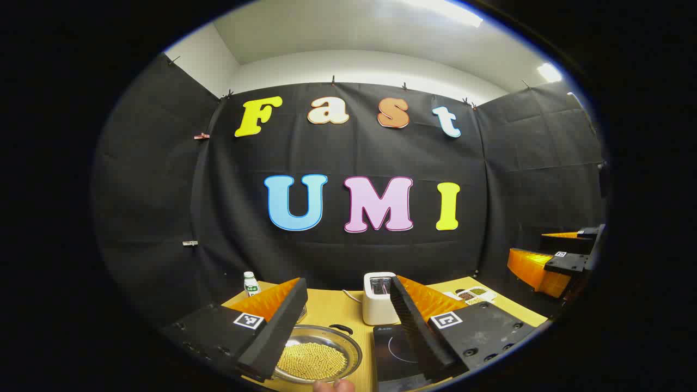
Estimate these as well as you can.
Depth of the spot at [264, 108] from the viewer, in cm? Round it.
Roughly 91 cm from the viewpoint.
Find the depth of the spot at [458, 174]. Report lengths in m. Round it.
0.88 m or so.
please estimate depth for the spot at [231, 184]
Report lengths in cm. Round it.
Somewhere near 85 cm.
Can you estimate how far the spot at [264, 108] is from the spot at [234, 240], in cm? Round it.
Best guess: 96 cm.
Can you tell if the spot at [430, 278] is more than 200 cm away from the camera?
no
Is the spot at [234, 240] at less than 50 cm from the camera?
no
